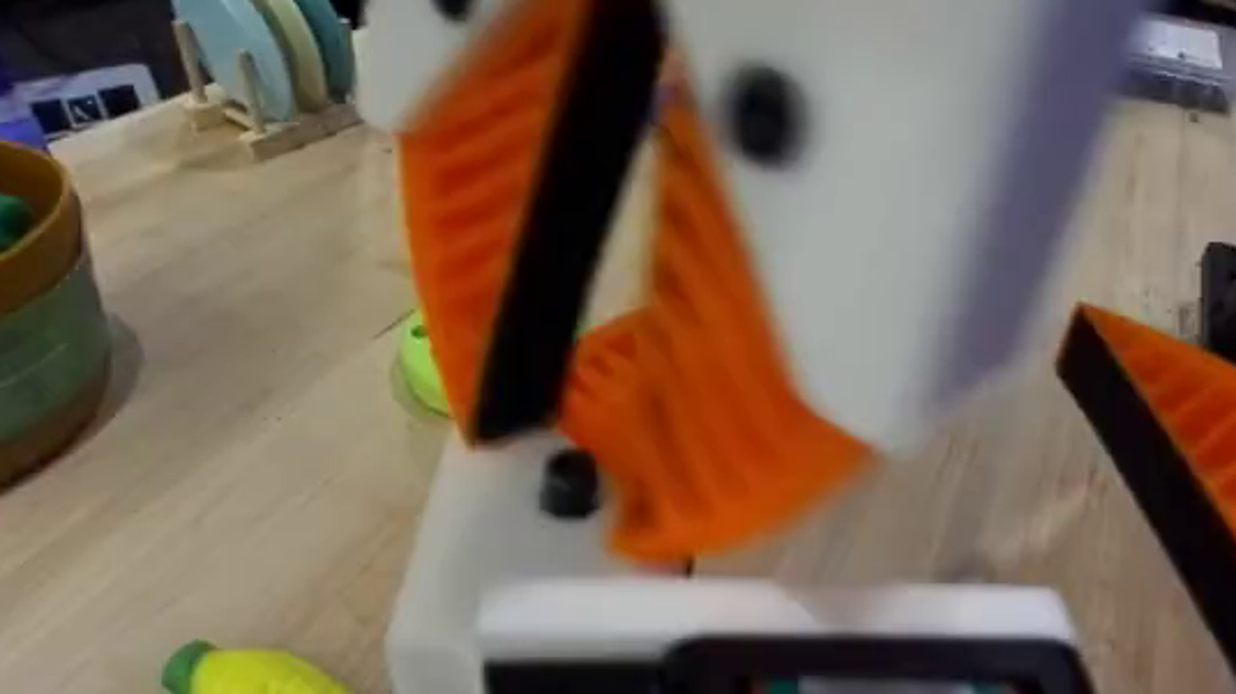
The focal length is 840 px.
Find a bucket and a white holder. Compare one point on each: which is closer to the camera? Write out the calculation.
Bucket: pixel (5, 314), depth ≈ 30.4 cm
White holder: pixel (478, 570), depth ≈ 14.2 cm
Compare the depths: 14.2 < 30.4
Closer: white holder
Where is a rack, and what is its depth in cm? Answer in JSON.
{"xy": [300, 137], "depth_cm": 57.8}
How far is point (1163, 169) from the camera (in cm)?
64.9
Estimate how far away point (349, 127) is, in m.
0.61
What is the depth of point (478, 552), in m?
0.14
